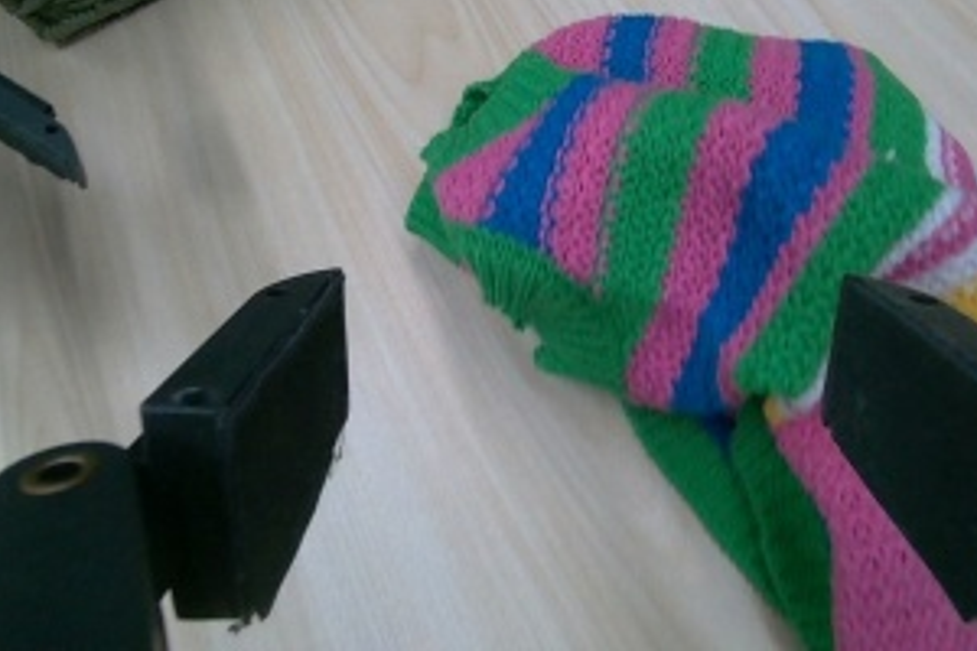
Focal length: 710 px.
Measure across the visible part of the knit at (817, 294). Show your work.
True size ≈ 11.7 cm
Opposite edges: (649, 455), (965, 154)
Size in pixels = √((965 - 649)² + (455 - 154)²) = 436 px
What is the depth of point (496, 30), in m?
0.265
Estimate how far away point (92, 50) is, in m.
0.304
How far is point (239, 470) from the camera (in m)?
0.065
